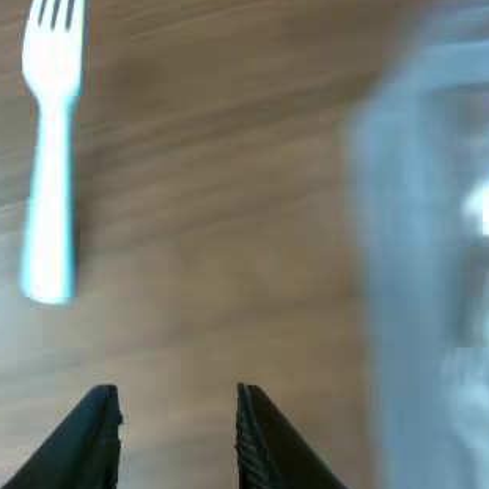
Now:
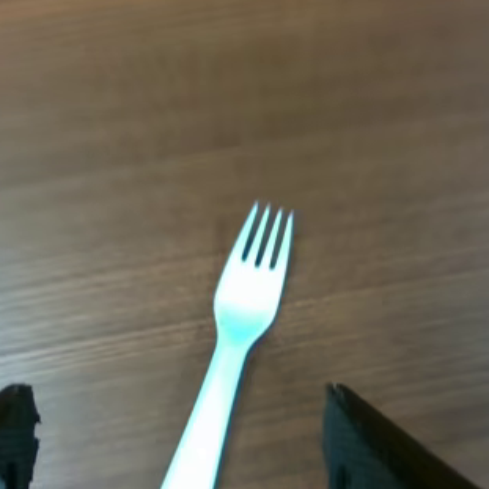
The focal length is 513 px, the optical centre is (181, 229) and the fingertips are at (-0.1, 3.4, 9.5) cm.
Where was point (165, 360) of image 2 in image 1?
[21, 97]
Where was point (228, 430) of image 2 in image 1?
[72, 177]
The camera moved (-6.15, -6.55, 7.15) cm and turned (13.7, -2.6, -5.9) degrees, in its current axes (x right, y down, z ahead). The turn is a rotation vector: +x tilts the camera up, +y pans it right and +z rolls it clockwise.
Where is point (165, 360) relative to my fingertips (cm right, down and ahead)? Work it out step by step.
In image 1: (21, 97)
Lens distortion: small
Corrected for the turn = (21, 97) rotated by (-13.7, 2.6, 5.9) degrees = (59, 209)
Shift in y = 209 - 360 = -151 px
Pixels from centre = 209 - 229 = -20 px
Depth = (focal length · move down - pixels from centre · move ahead) / shift = (513 · (-6.55) - (-20) · 7.15) / (-151) = (-3360.15 - (-143)) / (-151) = -3217.15 / (-151) = 21.3 cm
Right of the camera = (x - centre x) · depth / focal length = (165 - 181) · 21.3 / 513 = -0.7 cm
Down from the camera = (y - centre y) · depth / focal length = (360 - 229) · 21.3 / 513 = 5.4 cm
From the fingertips = (right, down, depth) - fingertips = (-0.7, 5.4, 21.3) - (-0.1, 3.4, 9.5) = (-0.6, 2.0, 11.8) cm
Between the fingers? no
